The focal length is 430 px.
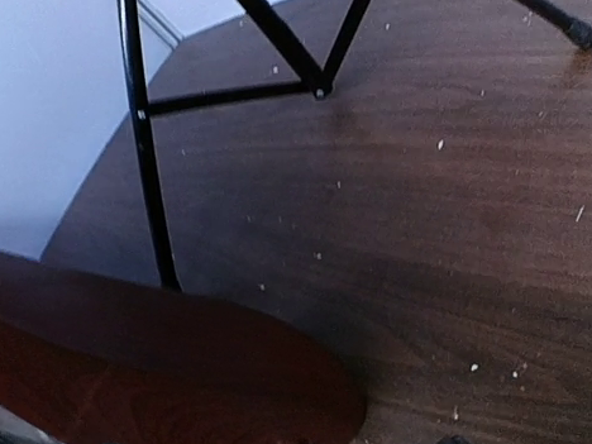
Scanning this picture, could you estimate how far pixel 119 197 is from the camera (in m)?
0.529

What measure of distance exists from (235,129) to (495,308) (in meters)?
0.323

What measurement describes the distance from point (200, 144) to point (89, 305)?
349 millimetres

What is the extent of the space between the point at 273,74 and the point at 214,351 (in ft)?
1.206

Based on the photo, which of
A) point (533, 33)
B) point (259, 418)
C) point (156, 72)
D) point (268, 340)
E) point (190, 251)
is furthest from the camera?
point (156, 72)

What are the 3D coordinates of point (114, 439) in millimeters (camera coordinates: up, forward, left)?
(-80, 134, 66)

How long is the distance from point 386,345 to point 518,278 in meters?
0.080

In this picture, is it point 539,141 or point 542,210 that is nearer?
point 542,210

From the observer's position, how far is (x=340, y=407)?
195 mm

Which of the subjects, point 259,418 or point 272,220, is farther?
point 272,220

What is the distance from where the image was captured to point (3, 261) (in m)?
0.129

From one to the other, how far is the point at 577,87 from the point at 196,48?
0.597m

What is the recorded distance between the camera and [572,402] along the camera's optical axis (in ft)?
0.510

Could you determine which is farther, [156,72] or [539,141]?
[156,72]

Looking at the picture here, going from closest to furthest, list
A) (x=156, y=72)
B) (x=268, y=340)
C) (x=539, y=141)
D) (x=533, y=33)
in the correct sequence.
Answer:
(x=268, y=340), (x=539, y=141), (x=533, y=33), (x=156, y=72)

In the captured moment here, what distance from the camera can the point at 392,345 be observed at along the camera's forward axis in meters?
0.224

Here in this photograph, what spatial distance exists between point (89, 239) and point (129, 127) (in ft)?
0.719

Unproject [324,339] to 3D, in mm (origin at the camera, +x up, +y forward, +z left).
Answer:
(-70, 251, -17)

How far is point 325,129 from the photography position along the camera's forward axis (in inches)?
14.06

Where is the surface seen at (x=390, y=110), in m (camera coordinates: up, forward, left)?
(0.087, 0.324, -0.074)

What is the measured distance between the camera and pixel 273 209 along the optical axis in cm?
34.0

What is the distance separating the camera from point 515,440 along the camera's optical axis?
0.162 meters

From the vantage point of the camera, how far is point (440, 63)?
320 mm
